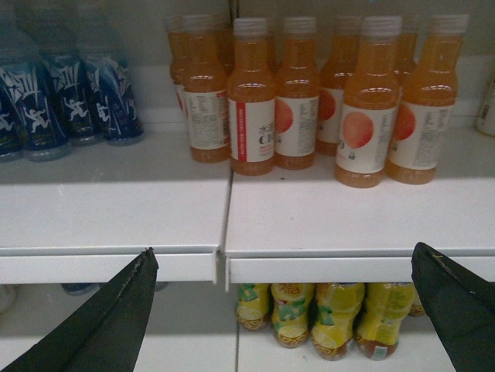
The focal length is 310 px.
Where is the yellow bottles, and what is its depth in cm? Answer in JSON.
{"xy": [332, 318], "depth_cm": 44.9}
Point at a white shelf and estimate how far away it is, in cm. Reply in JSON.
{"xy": [309, 225], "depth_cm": 34.7}
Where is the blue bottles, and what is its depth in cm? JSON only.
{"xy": [70, 96], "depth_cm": 49.7}
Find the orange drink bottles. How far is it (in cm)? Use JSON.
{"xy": [251, 108], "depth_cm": 38.7}
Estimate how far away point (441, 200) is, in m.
0.383
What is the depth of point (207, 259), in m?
0.307
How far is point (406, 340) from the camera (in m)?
0.530
